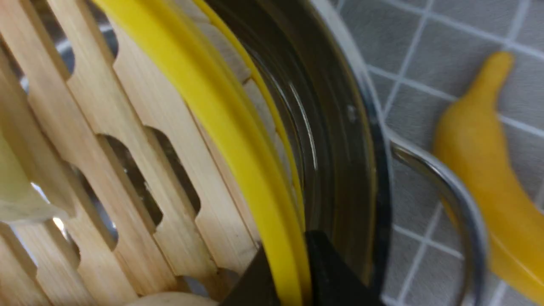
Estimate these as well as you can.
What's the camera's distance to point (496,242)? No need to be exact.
0.19 m
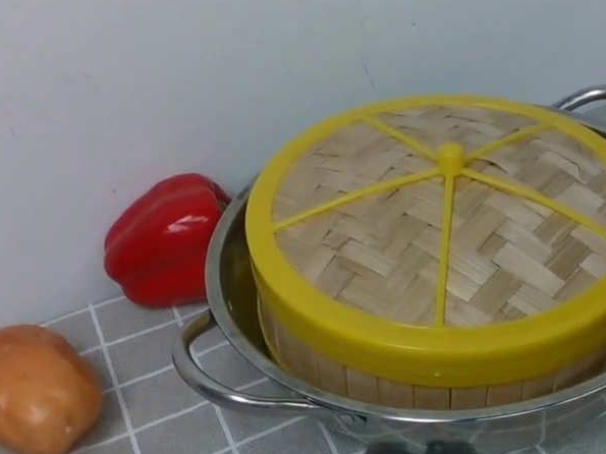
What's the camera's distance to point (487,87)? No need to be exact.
0.66 m
